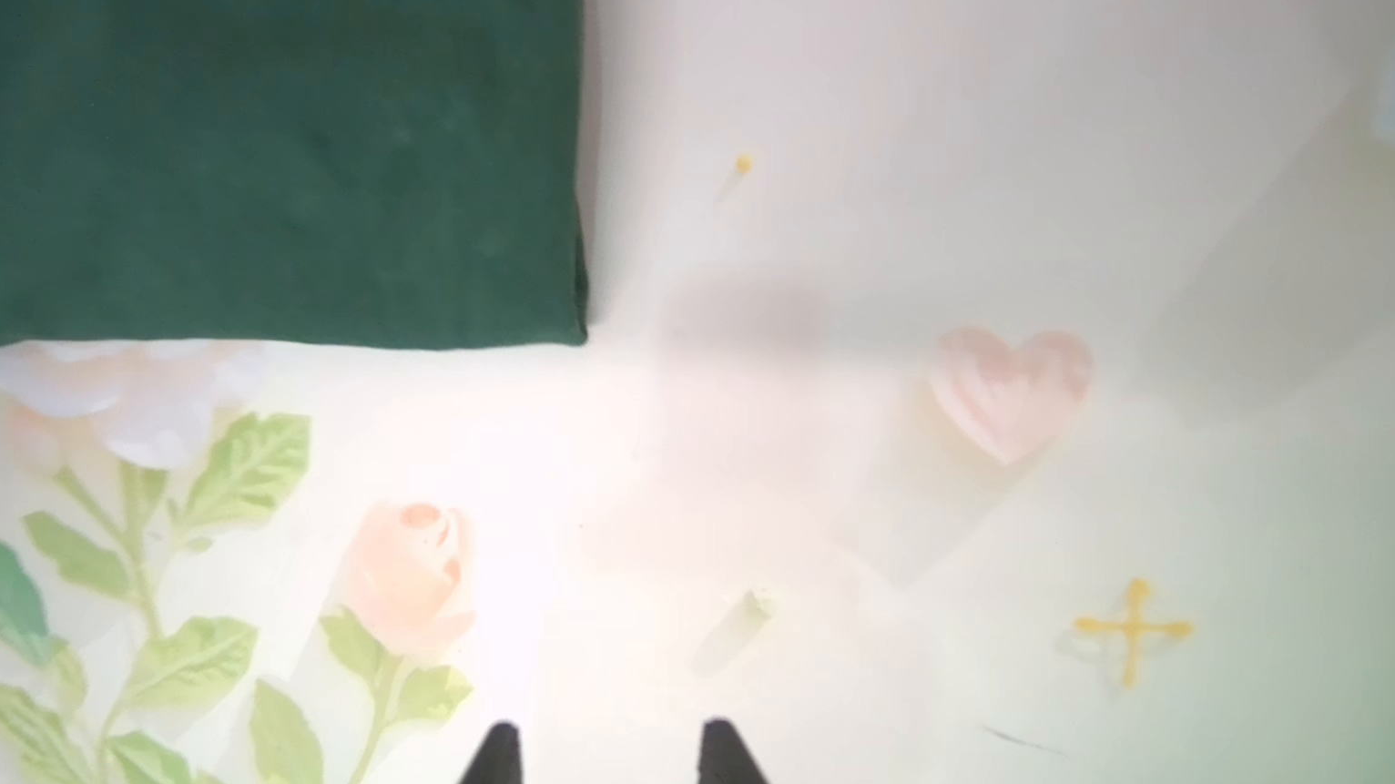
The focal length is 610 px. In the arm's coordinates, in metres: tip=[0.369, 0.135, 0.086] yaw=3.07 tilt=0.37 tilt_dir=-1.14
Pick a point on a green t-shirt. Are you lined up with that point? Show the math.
Green t-shirt: at (158, 89)
Spot straight below the gripper: (667, 535)
Error right in the image: about -0.152 m
Error up in the image: about 0.120 m
Image right, in the arm's axes = (cos(yaw), sin(yaw)) = (cos(3.07), sin(3.07)) = (-0.997, 0.072)
Image up, in the arm's axes = (-sin(yaw), cos(yaw)) = (-0.072, -0.997)
Move = error right * image right + error up * image up = -0.152 * (-0.997, 0.072) + 0.120 * (-0.072, -0.997) = (0.143, -0.131) m
Target = tip + move = (0.369, 0.135) + (0.143, -0.131) = (0.512, 0.004) m
Length of the move = sqrt(0.143^2 + (-0.131)^2) = 0.194 m
Lined up (within 0.02 m)? 0.194 >= 0.02, so no
